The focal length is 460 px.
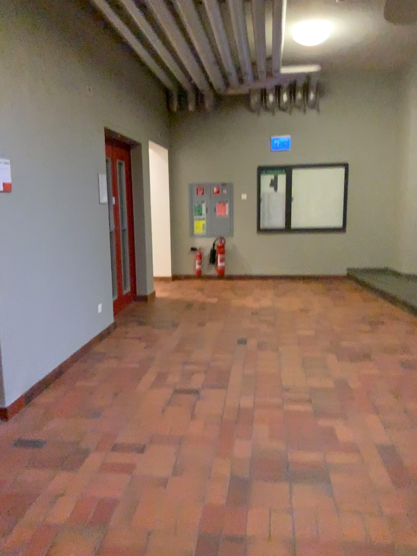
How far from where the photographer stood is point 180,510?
2166 mm

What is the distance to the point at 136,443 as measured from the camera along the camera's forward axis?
9.17ft

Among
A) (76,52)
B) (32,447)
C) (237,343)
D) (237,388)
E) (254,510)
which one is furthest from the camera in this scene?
(237,343)

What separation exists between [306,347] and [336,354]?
0.32 m

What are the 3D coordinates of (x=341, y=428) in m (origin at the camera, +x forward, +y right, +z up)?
(2.95, 0.85, -1.00)

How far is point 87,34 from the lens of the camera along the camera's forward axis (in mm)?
4301

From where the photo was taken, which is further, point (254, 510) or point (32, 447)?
point (32, 447)

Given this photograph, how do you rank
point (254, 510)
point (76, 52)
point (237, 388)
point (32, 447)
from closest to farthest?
point (254, 510)
point (32, 447)
point (237, 388)
point (76, 52)

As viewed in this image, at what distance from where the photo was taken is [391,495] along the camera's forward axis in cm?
228

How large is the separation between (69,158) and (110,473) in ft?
8.60

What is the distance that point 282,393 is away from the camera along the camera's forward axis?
3.52 metres

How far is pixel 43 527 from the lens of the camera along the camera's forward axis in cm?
206

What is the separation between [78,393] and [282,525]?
198 cm

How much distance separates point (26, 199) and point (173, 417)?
1817 millimetres

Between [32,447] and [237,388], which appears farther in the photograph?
[237,388]

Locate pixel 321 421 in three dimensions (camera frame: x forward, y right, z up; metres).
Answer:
(3.05, 0.75, -0.98)

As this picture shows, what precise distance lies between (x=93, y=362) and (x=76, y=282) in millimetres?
743

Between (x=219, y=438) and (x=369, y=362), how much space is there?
6.39 feet

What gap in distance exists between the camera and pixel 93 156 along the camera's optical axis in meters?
4.56

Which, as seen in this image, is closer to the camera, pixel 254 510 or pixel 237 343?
pixel 254 510

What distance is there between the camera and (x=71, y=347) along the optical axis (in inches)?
163

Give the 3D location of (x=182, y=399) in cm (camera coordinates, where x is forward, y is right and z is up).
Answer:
(341, -19, -94)

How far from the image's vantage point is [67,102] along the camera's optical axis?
12.9 feet
